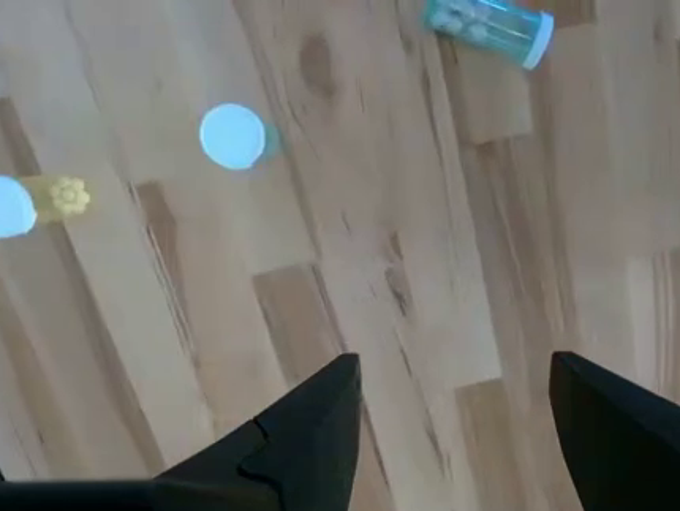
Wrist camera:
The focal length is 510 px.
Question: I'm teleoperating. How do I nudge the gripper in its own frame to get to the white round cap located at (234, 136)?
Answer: 8.9 cm left, 3.9 cm up, 13.0 cm forward

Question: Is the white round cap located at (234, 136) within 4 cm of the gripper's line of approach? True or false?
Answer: false

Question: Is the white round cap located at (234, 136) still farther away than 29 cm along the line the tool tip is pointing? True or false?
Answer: false

